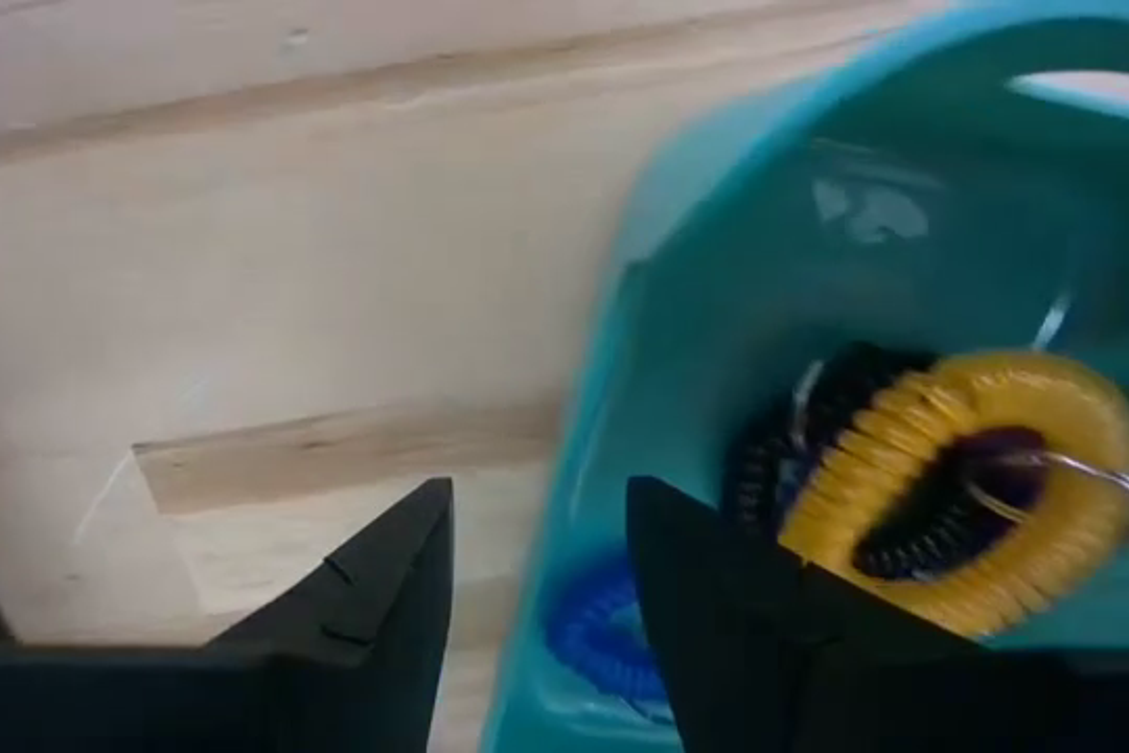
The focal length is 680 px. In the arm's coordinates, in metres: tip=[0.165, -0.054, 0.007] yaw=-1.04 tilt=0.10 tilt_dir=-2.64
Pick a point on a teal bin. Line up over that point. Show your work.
Teal bin: at (897, 206)
Spot straight below the gripper: (537, 437)
Gap right in the image ≈ 0.054 m
Gap up in the image ≈ 0.044 m
Image right, in the arm's axes = (cos(yaw), sin(yaw)) = (cos(-1.04), sin(-1.04)) = (0.506, -0.862)
Image up, in the arm's axes = (-sin(yaw), cos(yaw)) = (0.862, 0.506)
Move = gap right × image right + gap up × image up = 0.054 × (0.506, -0.862) + 0.044 × (0.862, 0.506) = (0.065, -0.024) m
Goal = tip + move = (0.165, -0.054) + (0.065, -0.024) = (0.230, -0.078) m
Length of the move = √(0.065² + (-0.024)²) = 0.069 m
Lined up to begin with (within 0.02 m)? 0.069 ≥ 0.02, so no
